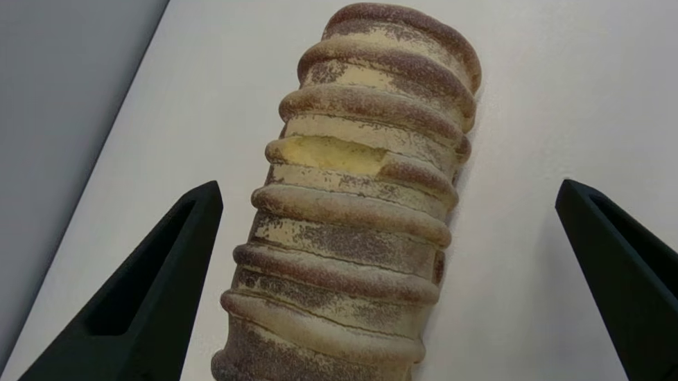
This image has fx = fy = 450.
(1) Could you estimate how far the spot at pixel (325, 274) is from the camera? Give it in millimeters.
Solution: 121
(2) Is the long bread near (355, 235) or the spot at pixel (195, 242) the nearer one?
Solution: spot at pixel (195, 242)
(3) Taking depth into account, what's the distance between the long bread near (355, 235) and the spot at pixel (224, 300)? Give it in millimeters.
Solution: 48
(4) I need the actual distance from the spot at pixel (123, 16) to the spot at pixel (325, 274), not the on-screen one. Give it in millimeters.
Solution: 170
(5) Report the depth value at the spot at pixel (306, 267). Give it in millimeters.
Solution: 123
